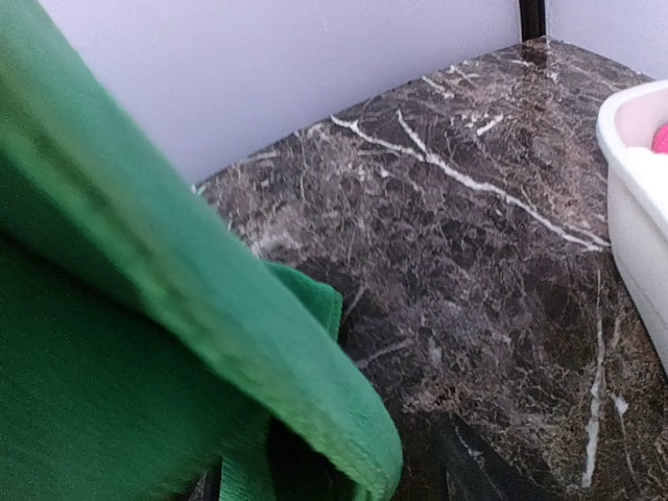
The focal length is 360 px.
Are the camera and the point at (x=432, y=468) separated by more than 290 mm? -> no
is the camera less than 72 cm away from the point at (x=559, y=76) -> yes
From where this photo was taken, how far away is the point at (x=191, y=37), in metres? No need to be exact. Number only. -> 0.30
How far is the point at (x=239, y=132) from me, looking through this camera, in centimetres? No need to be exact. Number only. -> 38
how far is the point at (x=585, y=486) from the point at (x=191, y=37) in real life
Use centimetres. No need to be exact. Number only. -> 44
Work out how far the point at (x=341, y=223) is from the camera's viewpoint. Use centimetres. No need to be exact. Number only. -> 25
